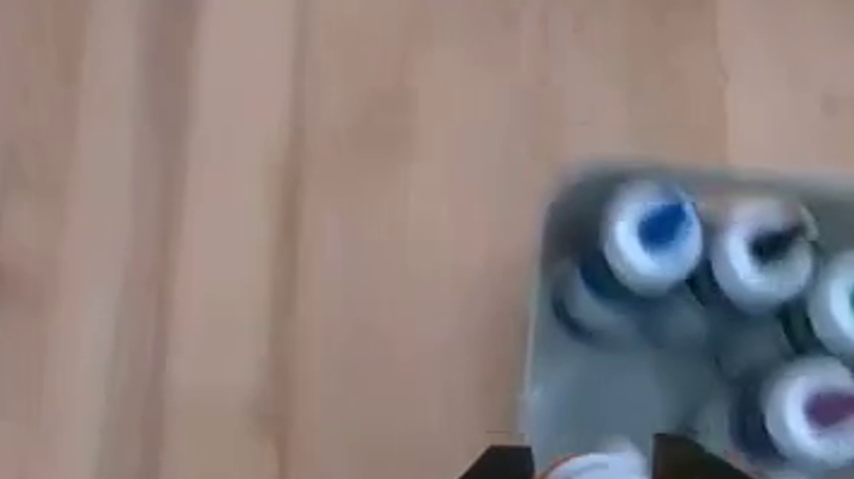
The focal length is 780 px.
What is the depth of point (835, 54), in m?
0.370
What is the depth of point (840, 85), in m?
0.367
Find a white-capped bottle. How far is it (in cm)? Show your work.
Pixel: (638, 263)
Edges: (596, 241), (669, 292)
Size in the image = √((669 − 596)² + (292 − 241)²) = 89 px
Physical size ≈ 2.7 cm
Distance = focal length × physical size ÷ size in the image = 780 × 2.7 ÷ 89 = 23.7 cm
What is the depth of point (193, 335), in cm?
31.0
